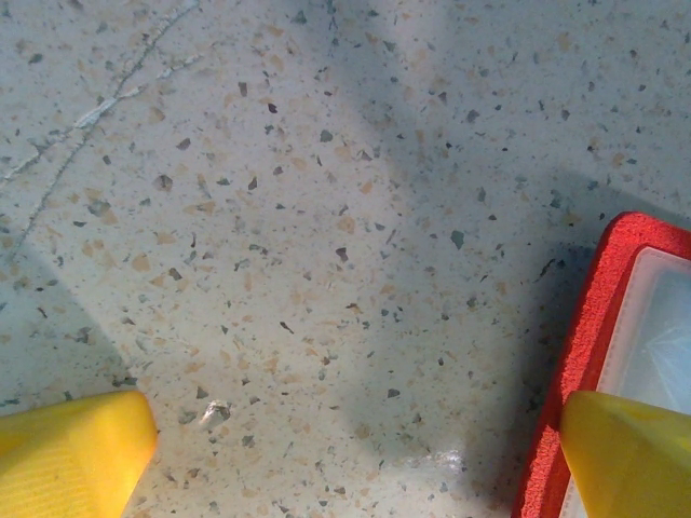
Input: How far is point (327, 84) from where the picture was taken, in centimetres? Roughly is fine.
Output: 9 cm.
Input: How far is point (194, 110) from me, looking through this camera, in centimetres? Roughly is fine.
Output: 9 cm.
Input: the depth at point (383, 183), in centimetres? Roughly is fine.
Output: 10 cm.
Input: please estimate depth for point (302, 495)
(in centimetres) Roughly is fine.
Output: 10 cm.
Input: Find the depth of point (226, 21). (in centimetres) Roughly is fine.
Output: 9 cm.
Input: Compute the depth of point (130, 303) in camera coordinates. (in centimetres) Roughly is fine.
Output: 9 cm.
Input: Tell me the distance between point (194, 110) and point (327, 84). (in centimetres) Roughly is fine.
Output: 3 cm.
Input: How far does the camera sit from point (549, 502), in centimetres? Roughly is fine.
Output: 10 cm.
